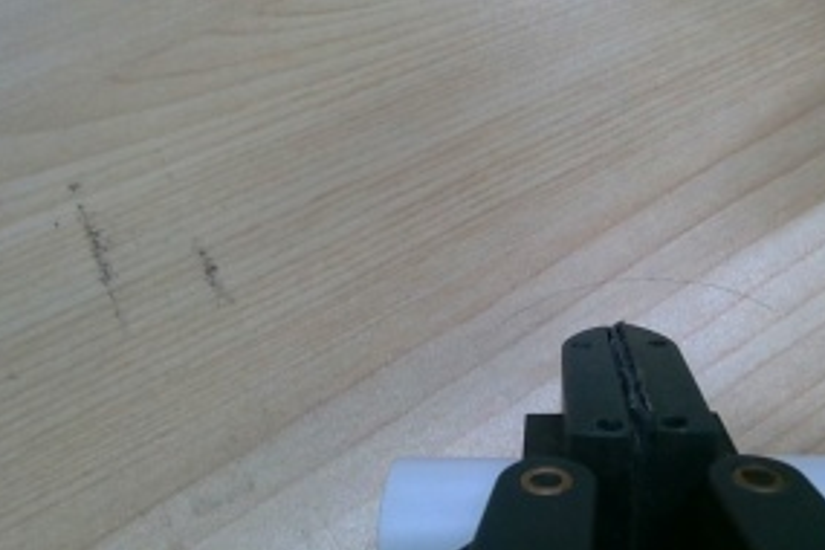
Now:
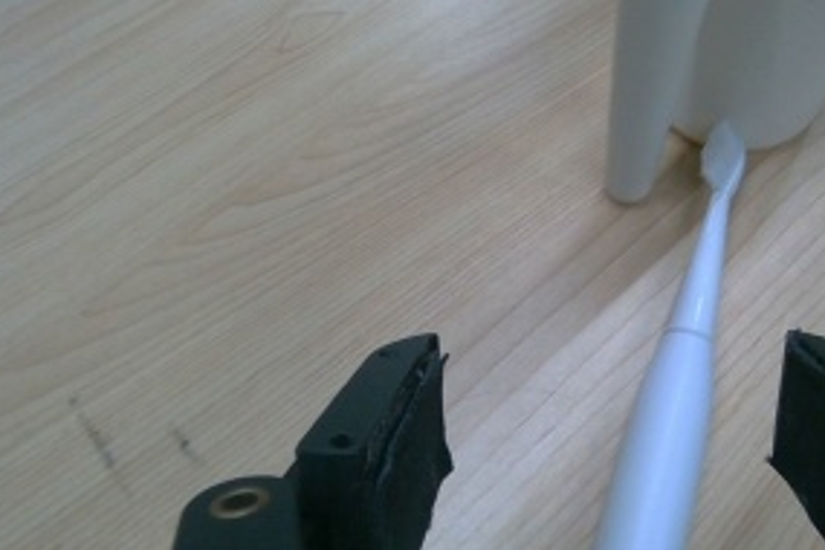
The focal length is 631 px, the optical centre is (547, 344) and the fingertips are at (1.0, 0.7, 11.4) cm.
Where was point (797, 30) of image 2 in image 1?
out of view
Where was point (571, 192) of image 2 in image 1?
[800, 34]
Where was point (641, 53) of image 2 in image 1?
out of view
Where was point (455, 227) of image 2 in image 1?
[631, 52]
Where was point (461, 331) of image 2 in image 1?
[624, 187]
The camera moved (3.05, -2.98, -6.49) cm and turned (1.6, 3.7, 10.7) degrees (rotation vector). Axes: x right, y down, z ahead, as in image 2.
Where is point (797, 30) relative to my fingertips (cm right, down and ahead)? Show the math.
In image 1: out of view, so can't triangulate
Estimated depth ≈ 18.6 cm
Right of the camera = (x - centre x) × depth / focal length = (797 - 547) × 18.6 / 631 = 7.4 cm
Down from the camera = (y - centre y) × depth / focal length = (30 - 344) × 18.6 / 631 = -9.3 cm
From the fingertips = (right, down, depth) - fingertips = (7.4, -9.3, 18.6) - (1.0, 0.7, 11.4) = (6.4, -10.0, 7.2) cm
If I closed now, would that point be between the fingertips? no
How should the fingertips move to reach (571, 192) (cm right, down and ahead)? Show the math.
In image 1: (800, 34)
Lens distortion: small
Without the rotation = (800, 34) rotated by (-1.6, -3.7, -10.7) degrees = (693, 25)
Disparity in y = 25 - 192 = -167 px
Pixels from centre = 25 - 344 = -319 px
Depth = (focal length × move down - pixels from centre × move ahead) / disparity = (631 × (-2.98) - (-319) × (-6.49)) / (-167) = (-1880.38 - 2070.31) / (-167) = -3950.69 / (-167) = 23.7 cm
Right of the camera = (x - centre x) × depth / focal length = (571 - 547) × 23.7 / 631 = 0.9 cm
Down from the camera = (y - centre y) × depth / focal length = (192 - 344) × 23.7 / 631 = -5.7 cm
From the fingertips = (right, down, depth) - fingertips = (0.9, -5.7, 23.7) - (1.0, 0.7, 11.4) = (-0.1, -6.4, 12.3) cm
If I closed now, would that point be between the fingertips? no
